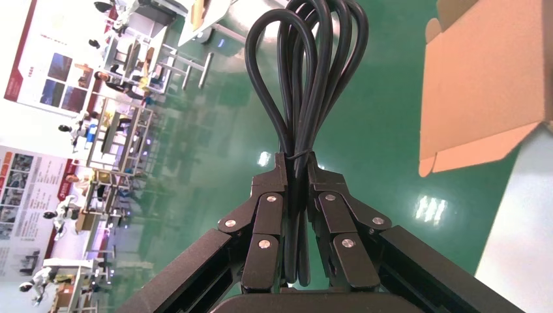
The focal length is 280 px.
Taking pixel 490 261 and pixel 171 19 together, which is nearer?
pixel 490 261

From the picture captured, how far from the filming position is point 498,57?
0.394 m

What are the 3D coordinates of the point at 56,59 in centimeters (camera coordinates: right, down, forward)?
(-362.4, -166.0, 461.1)

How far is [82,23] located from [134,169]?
252.6cm

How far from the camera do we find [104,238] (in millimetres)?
5158

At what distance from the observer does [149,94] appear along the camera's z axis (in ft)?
15.804

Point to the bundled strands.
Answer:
(306,98)

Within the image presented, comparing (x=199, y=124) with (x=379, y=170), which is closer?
(x=379, y=170)

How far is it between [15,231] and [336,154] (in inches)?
243.23

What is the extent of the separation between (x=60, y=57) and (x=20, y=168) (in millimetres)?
2037

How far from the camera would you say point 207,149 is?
3007 mm

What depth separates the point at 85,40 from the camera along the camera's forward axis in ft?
15.368

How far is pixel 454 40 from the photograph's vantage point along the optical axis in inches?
18.77

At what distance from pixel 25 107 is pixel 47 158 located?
35.00 inches

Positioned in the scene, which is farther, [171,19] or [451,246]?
[171,19]

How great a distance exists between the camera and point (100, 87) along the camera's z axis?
4680 mm

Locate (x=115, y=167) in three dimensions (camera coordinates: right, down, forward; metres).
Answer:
(-2.765, 0.135, 4.833)

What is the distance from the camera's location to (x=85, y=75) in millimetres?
4862
